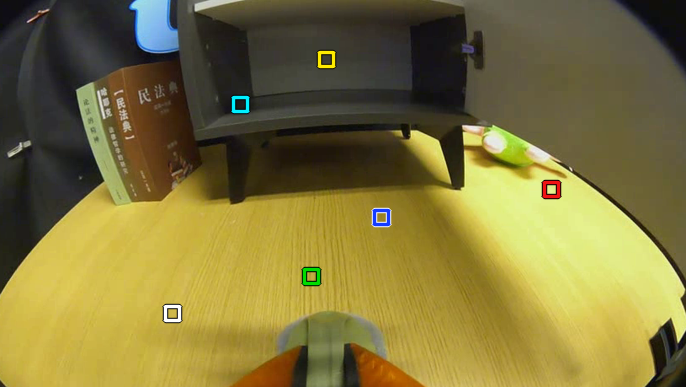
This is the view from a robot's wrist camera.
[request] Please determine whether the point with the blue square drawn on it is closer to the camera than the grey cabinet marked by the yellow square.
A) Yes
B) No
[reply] A)
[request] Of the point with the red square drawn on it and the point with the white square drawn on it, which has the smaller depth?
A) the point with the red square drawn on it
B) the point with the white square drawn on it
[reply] B)
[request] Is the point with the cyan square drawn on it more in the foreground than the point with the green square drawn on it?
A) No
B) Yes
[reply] A)
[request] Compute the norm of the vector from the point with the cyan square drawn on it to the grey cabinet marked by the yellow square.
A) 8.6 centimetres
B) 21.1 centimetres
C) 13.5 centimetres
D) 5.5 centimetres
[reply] B)
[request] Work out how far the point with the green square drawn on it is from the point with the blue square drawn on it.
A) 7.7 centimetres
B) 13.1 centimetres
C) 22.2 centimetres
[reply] B)
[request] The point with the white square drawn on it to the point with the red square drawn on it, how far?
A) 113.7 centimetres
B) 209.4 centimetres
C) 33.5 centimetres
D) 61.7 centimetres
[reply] D)
